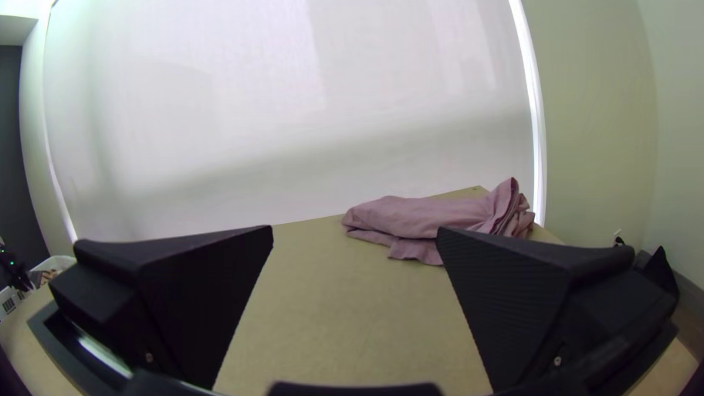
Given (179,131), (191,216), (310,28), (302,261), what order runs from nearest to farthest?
(302,261) → (310,28) → (179,131) → (191,216)

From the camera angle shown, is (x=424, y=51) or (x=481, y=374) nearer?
(x=481, y=374)

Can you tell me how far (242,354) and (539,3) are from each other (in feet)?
3.03

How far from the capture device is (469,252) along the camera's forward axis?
0.08 meters

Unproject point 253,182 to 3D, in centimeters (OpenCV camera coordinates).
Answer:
(-25.0, -3.5, 64.2)

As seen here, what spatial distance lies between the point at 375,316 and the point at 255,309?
0.505ft

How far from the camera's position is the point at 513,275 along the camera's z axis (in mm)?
57

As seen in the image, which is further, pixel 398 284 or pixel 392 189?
pixel 392 189

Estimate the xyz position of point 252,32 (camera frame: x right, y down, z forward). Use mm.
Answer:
(-249, -399, 524)

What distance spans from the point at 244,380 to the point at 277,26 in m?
0.68

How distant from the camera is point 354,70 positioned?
563 mm

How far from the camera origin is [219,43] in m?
0.53

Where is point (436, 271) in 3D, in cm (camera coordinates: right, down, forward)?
(10.5, 9.4, 31.5)

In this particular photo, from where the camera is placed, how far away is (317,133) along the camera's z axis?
608mm

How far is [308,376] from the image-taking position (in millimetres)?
200

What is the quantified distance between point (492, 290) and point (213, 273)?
0.262 ft

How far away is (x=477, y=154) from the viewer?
63.0 cm

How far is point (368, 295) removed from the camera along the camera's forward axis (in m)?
0.30

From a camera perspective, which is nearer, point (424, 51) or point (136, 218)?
point (424, 51)

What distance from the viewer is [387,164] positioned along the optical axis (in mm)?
632

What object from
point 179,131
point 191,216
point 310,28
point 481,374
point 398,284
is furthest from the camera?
point 191,216

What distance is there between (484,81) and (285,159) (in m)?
0.54

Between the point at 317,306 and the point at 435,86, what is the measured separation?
0.54m
